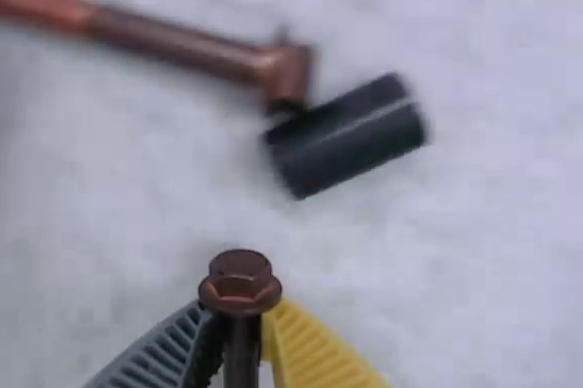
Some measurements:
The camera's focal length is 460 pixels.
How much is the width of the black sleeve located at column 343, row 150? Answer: 2.0 centimeters.
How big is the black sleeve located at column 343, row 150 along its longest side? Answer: 3.8 centimeters.
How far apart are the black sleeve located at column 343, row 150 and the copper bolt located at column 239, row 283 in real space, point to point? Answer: 4.4 centimeters.
